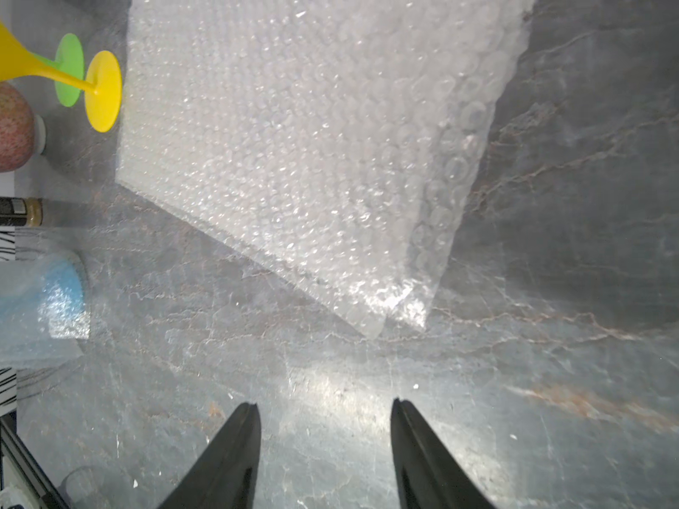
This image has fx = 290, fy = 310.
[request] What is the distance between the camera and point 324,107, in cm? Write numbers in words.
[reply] Sixteen centimetres.
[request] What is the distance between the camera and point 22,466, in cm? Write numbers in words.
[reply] Forty-six centimetres.
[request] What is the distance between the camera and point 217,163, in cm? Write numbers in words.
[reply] Twenty centimetres.
